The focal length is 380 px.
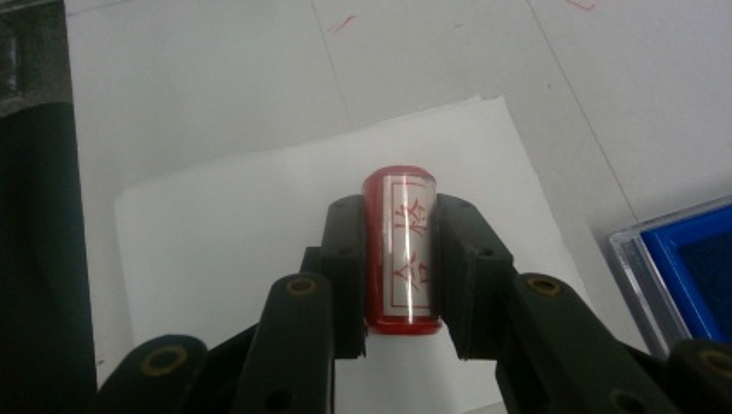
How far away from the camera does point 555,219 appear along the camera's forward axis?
0.452 feet

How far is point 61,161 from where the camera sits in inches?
8.85

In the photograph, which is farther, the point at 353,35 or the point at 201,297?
the point at 353,35

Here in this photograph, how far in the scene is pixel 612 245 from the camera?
135mm

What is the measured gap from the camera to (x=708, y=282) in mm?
117

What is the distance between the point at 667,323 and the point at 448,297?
87mm

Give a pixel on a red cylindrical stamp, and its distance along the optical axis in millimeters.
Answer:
(401,250), 92 millimeters

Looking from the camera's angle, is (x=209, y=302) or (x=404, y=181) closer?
(x=404, y=181)

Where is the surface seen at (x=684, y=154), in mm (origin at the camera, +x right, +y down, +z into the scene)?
(125, -21, 145)

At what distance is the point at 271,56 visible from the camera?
0.520ft

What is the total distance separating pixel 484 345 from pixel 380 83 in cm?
11.3

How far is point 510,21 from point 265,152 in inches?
4.70

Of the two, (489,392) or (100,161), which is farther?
(100,161)

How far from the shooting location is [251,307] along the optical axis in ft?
0.427

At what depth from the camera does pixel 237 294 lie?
13.2 cm

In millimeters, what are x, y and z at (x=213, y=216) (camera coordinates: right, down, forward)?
(-56, 3, 139)

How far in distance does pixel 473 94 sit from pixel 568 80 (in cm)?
4.0

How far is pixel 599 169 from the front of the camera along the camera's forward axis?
14.3 cm
